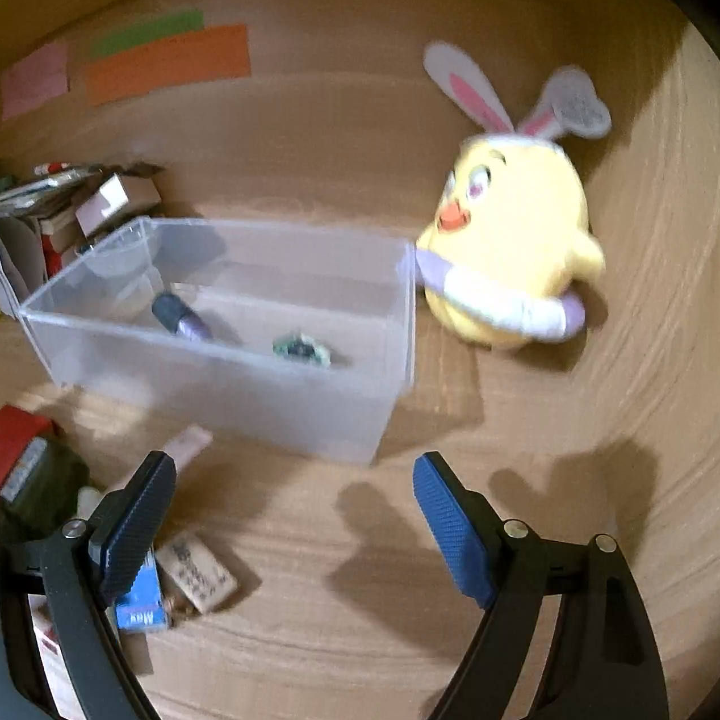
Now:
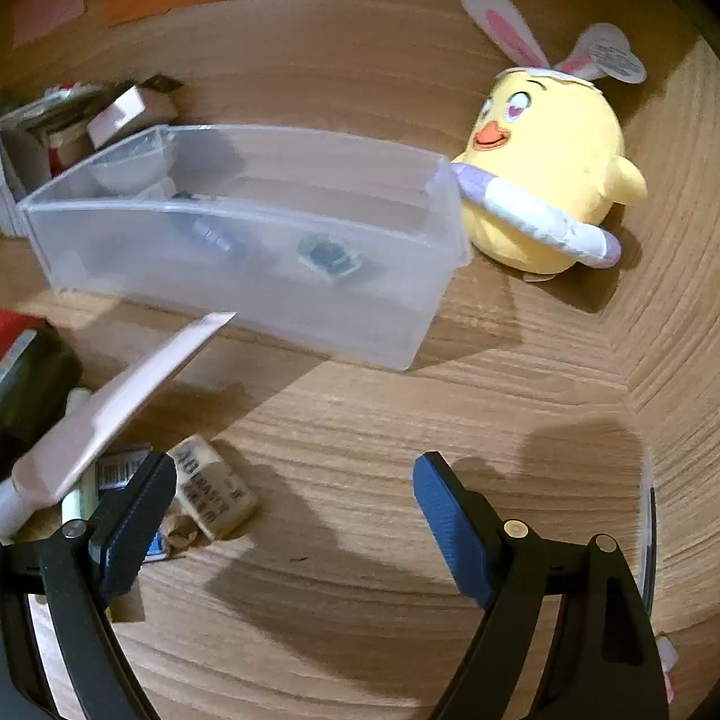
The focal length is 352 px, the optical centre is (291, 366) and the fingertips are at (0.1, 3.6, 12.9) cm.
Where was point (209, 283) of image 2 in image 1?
[195, 384]
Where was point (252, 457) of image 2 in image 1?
[234, 548]
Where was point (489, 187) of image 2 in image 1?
[447, 278]
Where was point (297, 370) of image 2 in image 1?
[271, 469]
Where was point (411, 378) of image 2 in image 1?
[373, 471]
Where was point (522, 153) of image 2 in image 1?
[483, 234]
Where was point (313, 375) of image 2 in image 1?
[285, 472]
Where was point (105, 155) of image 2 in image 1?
[94, 250]
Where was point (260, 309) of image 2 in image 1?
[240, 411]
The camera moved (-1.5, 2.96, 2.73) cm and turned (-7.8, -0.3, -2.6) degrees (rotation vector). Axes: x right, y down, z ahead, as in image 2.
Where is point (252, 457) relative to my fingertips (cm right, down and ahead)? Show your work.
In image 1: (234, 548)
Lens distortion: too large to triangulate
Estimated depth ~ 14.5 cm
Right of the camera ~ -1.7 cm
Down from the camera ~ 3.9 cm
From the fingertips = (right, down, depth) - fingertips = (-1.7, 3.9, 14.5) - (0.1, 3.6, 12.9) = (-1.8, 0.3, 1.6) cm
If I closed now, would that point be between the fingertips? maybe
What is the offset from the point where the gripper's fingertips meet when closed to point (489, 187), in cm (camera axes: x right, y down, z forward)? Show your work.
In image 1: (447, 278)
Lens distortion: too large to triangulate
Estimated depth ~ 17.1 cm
Right of the camera ~ 12.1 cm
Down from the camera ~ -11.0 cm
From the fingertips = (right, down, depth) - fingertips = (12.1, -11.0, 17.1) - (0.1, 3.6, 12.9) = (12.0, -14.6, 4.2) cm
If I closed now, would that point be between the fingertips? no
